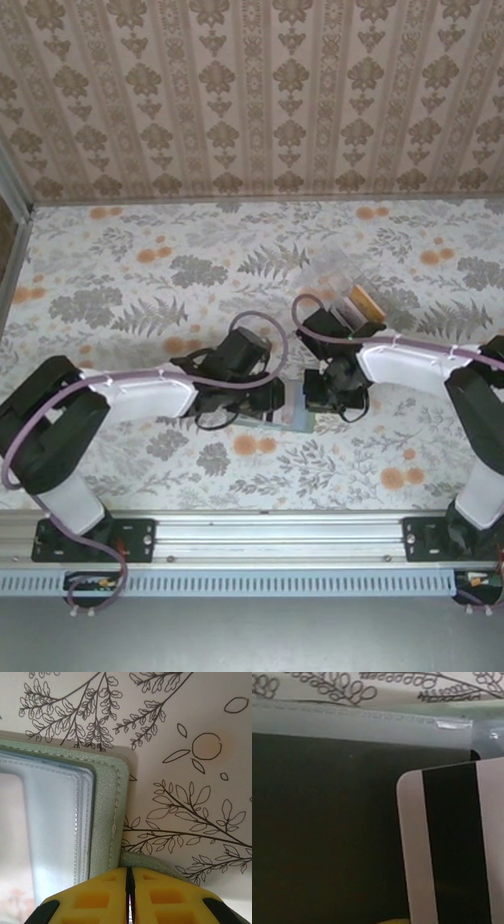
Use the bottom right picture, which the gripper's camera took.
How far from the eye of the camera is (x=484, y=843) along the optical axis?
96 mm

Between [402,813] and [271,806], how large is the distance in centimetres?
2.4

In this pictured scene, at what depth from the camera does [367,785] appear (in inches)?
3.76

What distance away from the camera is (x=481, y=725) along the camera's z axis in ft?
0.34

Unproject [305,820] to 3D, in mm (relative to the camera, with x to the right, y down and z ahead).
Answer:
(-13, 4, 93)

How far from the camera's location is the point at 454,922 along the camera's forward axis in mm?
95

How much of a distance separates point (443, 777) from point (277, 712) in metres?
0.03

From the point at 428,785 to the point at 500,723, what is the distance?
0.091 ft

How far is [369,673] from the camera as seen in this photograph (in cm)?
9.8

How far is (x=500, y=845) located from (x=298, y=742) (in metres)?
0.04

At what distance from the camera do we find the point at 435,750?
3.95 inches

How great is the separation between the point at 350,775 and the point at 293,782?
0.035 feet

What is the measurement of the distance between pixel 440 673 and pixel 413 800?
1.18 inches

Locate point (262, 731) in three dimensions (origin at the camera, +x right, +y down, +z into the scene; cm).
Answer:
(-2.0, -1.2, 9.1)

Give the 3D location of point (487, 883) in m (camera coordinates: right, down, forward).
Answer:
(0.022, 0.018, 0.096)

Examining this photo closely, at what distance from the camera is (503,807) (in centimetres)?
9.8

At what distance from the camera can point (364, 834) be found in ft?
0.31

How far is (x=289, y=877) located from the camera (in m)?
0.09
